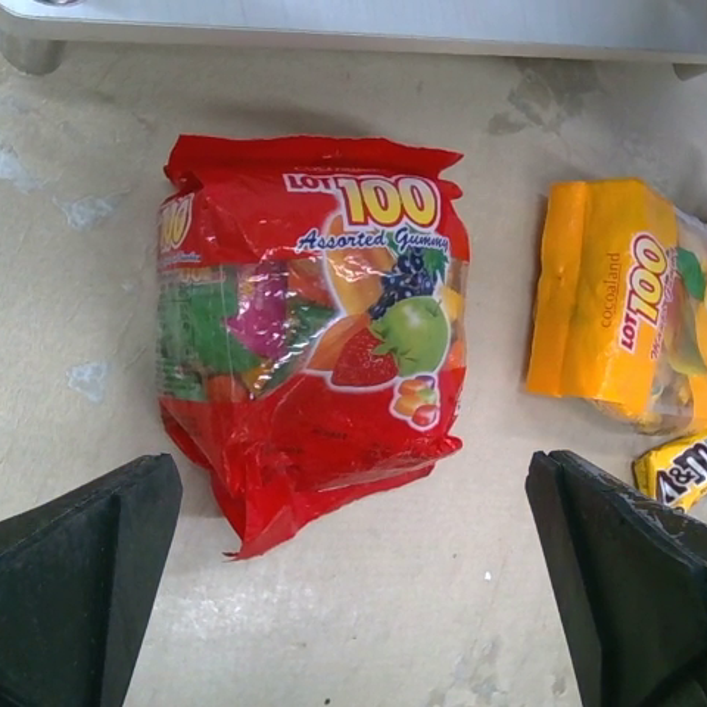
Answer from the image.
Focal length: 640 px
### Which side of centre, right or left, is the only one the part of the orange-yellow bag seen at x=626, y=302 is absent from?
left

### Starting at the middle of the photo, does the path to the orange-yellow bag seen at x=626, y=302 head towards or away from the left border?
away from

